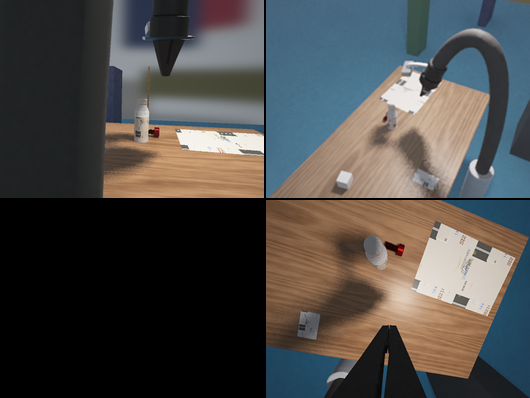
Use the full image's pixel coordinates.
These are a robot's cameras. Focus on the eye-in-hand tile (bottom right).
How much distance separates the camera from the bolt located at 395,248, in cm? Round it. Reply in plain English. The bolt located at 395,248 is at a depth of 26 cm.
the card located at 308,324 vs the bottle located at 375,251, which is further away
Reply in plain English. As for the card located at 308,324 and the bottle located at 375,251, the farther away is the card.
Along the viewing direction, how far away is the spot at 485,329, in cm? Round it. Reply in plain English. In this image, the depth of the spot at 485,329 is roughly 35 cm.
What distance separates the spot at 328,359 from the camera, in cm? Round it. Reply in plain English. From where the picture was taken, the spot at 328,359 is about 126 cm away.
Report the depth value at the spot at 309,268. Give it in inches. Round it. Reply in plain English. Along the camera's viewing axis, the spot at 309,268 is 10 in out.
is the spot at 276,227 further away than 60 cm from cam No.
